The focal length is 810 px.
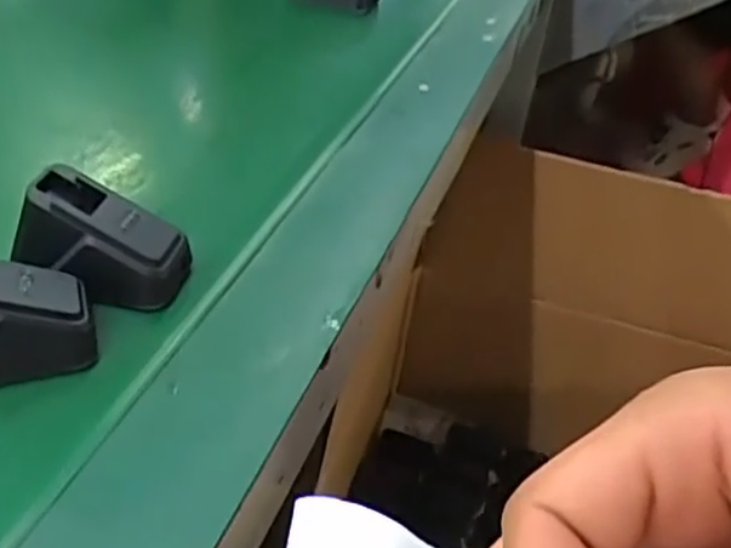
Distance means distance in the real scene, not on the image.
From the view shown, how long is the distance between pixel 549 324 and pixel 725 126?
786 millimetres

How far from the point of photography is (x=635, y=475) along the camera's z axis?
0.15 metres

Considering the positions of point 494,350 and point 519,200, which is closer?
point 519,200

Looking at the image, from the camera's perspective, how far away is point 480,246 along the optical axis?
2.699 feet

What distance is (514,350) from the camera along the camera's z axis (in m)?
0.94

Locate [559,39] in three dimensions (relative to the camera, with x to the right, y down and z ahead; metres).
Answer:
(0.233, -0.281, 0.977)

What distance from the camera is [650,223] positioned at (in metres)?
0.81

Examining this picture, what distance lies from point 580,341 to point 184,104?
110.8cm

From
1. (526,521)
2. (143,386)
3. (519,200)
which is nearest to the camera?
(526,521)

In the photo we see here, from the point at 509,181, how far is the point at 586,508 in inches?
25.12

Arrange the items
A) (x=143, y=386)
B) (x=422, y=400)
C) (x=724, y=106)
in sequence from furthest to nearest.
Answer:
(x=724, y=106) > (x=422, y=400) > (x=143, y=386)

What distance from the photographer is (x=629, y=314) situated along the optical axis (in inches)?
35.00

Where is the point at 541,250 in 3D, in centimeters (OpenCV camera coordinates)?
(18.3, -2.5, 84.6)

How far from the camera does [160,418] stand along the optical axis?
0.29m

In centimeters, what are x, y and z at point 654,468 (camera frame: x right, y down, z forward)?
(5.4, 3.6, 15.3)

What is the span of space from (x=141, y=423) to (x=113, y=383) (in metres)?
0.03

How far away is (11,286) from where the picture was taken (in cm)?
29.4

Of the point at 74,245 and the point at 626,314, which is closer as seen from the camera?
the point at 74,245

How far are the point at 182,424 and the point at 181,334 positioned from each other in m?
0.04

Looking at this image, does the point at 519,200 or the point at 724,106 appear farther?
the point at 724,106

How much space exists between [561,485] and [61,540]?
158 mm

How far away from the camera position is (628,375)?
96.2 cm

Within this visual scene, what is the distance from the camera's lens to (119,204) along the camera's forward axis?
343 mm
